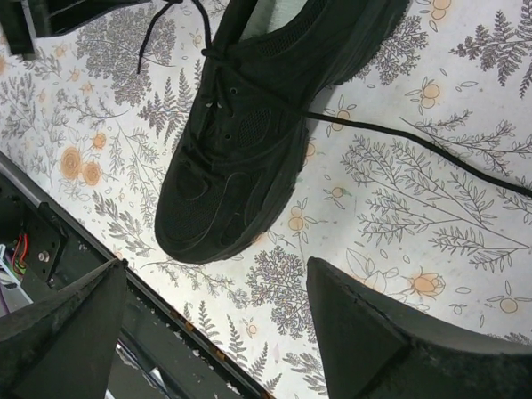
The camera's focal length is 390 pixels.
Q1. Are my finger tips less than 0.061 m off from the shoe near (237, 164)? Answer yes or no.
A1. no

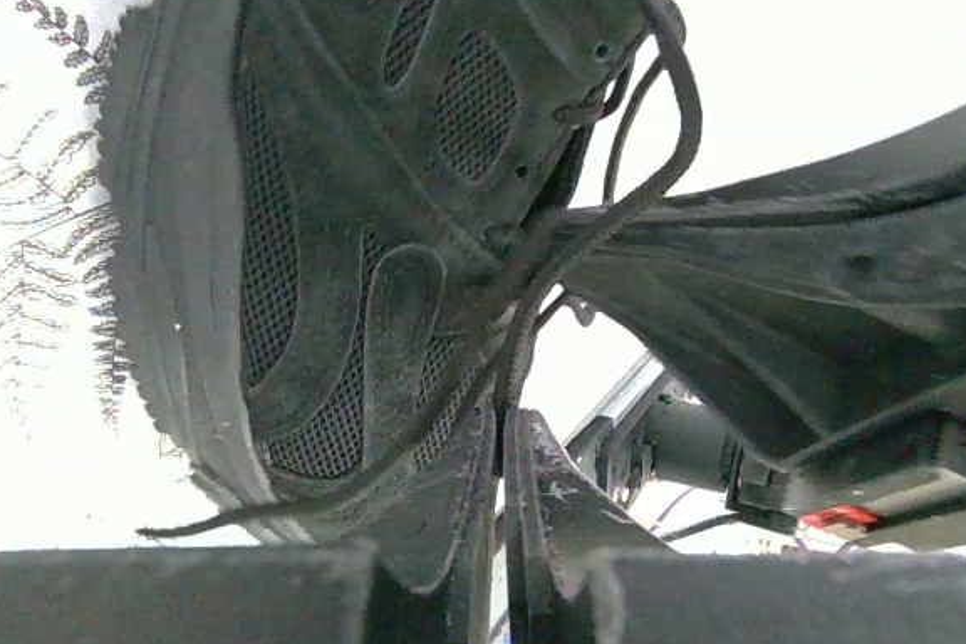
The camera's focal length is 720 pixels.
Q2. Are my finger tips less than 0.044 m off from the black shoe near (369, 66)? Answer yes or no.
A2. no

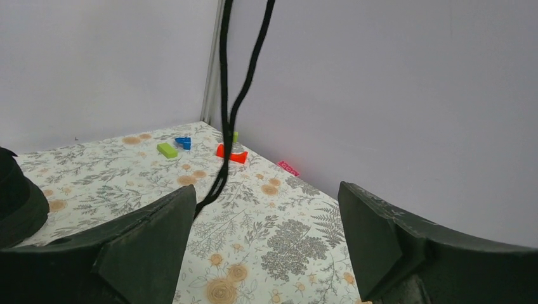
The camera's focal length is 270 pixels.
Q3. Are my finger tips less than 0.9 m off from the black shoe near (23, 201)? Answer yes or no.
A3. yes

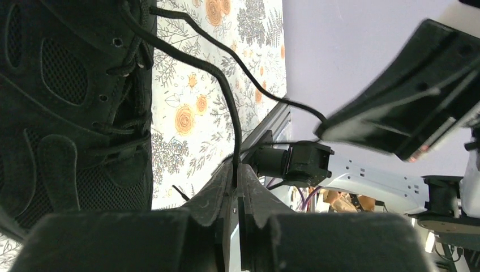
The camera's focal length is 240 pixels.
Q4. Are my finger tips less than 0.2 m off from the black shoe near (75, 58)? Answer yes or no.
A4. yes

